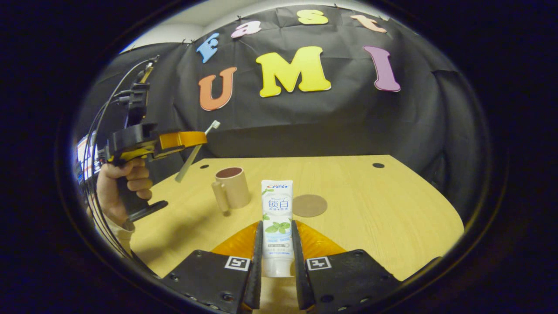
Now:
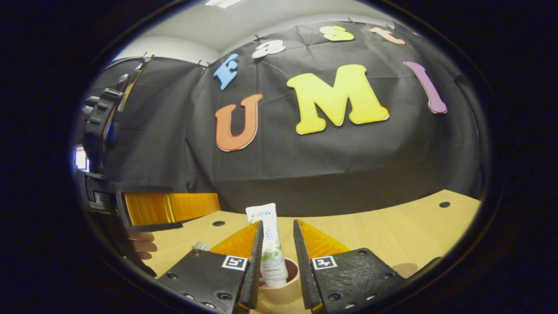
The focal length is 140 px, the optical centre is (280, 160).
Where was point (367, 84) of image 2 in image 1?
[318, 62]
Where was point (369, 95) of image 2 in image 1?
[318, 70]
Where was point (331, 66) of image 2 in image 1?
[294, 47]
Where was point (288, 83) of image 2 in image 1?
[257, 60]
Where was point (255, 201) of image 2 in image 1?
[228, 146]
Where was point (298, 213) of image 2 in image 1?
[259, 154]
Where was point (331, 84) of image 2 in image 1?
[289, 62]
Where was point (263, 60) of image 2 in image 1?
[240, 39]
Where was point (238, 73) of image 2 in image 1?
[218, 50]
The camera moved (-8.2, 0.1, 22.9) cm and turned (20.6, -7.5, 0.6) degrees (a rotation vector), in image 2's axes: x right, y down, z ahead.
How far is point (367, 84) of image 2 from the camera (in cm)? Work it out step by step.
Match in image 1: (318, 62)
Lens distortion: too large to triangulate
Estimated depth ≈ 38.8 cm
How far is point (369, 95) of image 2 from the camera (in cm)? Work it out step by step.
Match in image 1: (318, 70)
Lens distortion: too large to triangulate
Estimated depth ≈ 38.9 cm
